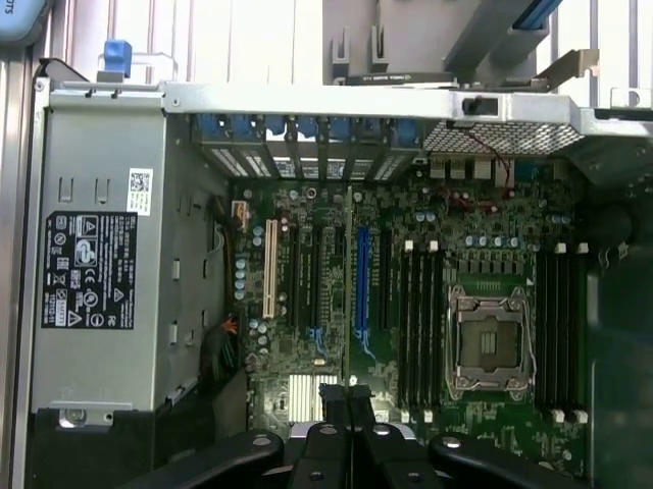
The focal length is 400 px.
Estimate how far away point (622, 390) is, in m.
0.32
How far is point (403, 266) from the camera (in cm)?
36.3
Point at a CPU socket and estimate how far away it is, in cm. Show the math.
Pixel: (488, 346)
Edge pixels: (489, 390), (490, 297)
Size in pixels = √((490 − 489)² + (390 − 297)²) = 93 px
Real size ≈ 8.2 cm
Distance = focal length × real size / size in pixels = 400 × 8.2 / 93 = 35.3 cm
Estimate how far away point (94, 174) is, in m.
0.22
